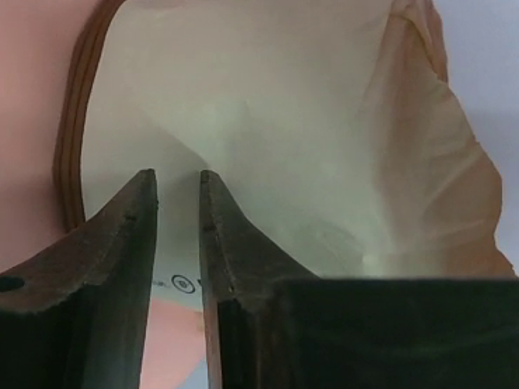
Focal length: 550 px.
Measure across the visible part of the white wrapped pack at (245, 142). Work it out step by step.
Actual size ≈ 11.5 cm
Edges: (82, 159), (466, 121)
Size in the image = √((466 - 82)² + (159 - 121)²) = 386 px
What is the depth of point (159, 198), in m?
0.160
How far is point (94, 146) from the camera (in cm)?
17.3
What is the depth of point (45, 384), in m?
0.055
